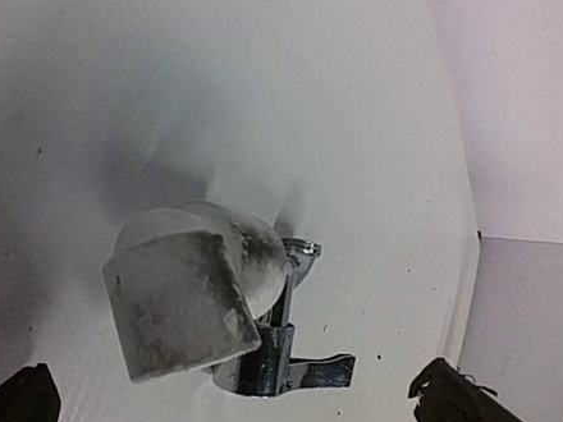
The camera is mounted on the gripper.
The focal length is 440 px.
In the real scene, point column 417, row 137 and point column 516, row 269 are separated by 72 centimetres, point to point.
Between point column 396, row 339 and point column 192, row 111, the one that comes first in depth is point column 192, row 111.
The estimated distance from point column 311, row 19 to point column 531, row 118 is 55 centimetres.
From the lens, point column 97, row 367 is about 13 centimetres away.
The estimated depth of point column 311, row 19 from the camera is 22 centimetres.
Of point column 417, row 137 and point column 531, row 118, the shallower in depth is point column 417, row 137.
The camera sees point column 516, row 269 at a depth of 95 centimetres.
